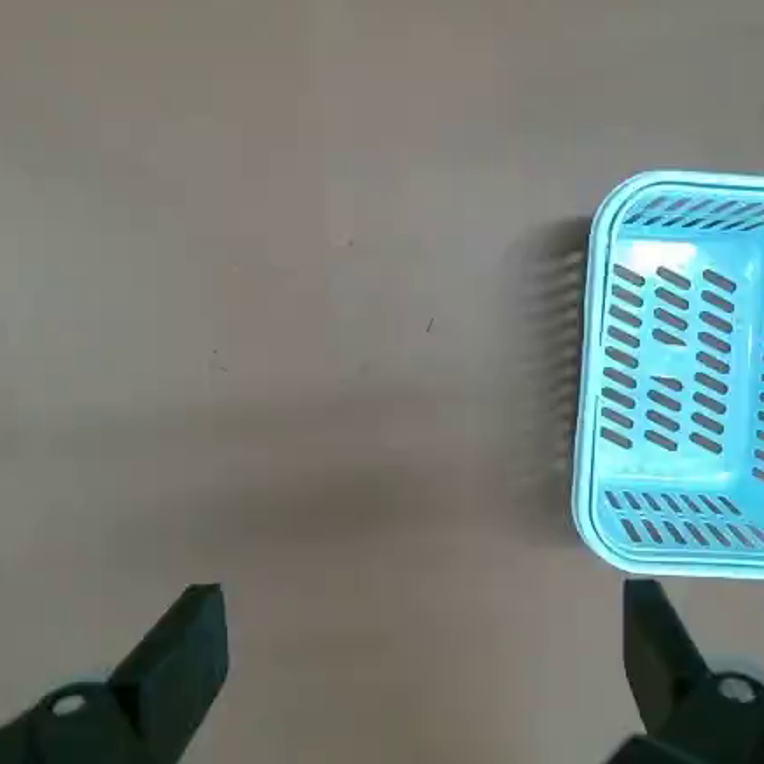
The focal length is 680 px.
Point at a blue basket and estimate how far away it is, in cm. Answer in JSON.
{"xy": [729, 380], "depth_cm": 60.3}
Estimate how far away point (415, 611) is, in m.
0.619
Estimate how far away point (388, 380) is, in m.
0.604
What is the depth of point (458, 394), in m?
0.605
